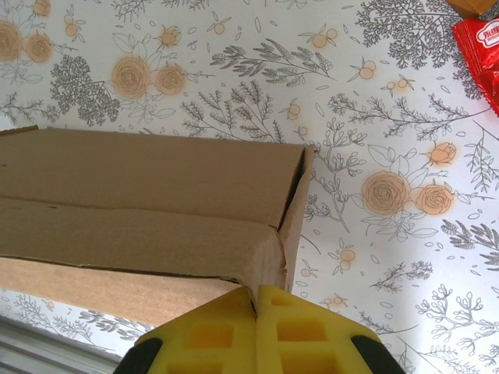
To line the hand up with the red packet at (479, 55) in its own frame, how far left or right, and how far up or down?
Right 17.1 centimeters / up 6.5 centimeters.
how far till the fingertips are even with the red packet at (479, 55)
17.4 centimeters.
